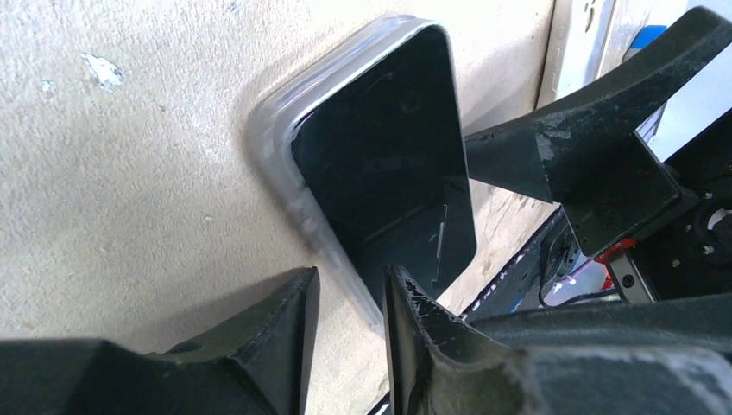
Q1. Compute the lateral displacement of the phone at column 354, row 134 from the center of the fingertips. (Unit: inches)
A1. Probably 0.1 in to the right.

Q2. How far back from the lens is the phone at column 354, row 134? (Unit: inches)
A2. 4.6 in.

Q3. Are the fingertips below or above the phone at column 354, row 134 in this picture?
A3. In the picture, the fingertips are below the phone at column 354, row 134.

